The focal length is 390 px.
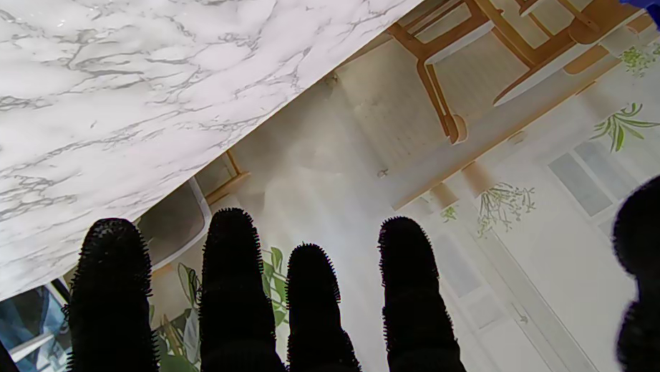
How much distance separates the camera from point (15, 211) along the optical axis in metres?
0.317

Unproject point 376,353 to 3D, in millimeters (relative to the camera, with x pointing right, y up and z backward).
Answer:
(71, -259, -611)

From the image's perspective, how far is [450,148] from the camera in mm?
634

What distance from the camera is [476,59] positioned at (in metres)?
0.644

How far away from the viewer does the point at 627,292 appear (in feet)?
1.736

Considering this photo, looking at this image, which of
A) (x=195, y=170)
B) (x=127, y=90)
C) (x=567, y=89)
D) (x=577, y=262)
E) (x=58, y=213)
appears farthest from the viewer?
(x=567, y=89)

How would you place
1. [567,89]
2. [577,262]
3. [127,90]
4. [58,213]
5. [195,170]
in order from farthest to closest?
1. [567,89]
2. [577,262]
3. [195,170]
4. [58,213]
5. [127,90]

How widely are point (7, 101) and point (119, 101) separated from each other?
6.7cm

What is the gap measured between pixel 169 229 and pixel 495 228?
0.530 metres

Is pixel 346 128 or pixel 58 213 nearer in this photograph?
pixel 58 213

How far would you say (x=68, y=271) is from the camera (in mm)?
615

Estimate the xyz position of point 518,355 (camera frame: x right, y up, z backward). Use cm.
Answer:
(26.8, -23.9, -55.5)

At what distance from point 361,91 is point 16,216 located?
486 mm

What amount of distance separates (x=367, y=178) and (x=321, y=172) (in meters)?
0.078

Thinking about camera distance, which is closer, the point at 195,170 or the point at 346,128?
the point at 195,170

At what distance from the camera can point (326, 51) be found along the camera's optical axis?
1.273ft

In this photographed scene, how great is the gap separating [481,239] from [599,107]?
0.870 ft

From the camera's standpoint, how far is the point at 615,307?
1.738 ft

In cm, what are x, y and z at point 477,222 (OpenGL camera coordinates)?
(22.8, -5.6, -60.4)

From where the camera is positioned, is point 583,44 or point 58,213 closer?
point 58,213

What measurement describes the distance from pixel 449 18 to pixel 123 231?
0.676m

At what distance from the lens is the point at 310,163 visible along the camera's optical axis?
62.1cm

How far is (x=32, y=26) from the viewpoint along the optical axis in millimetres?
165
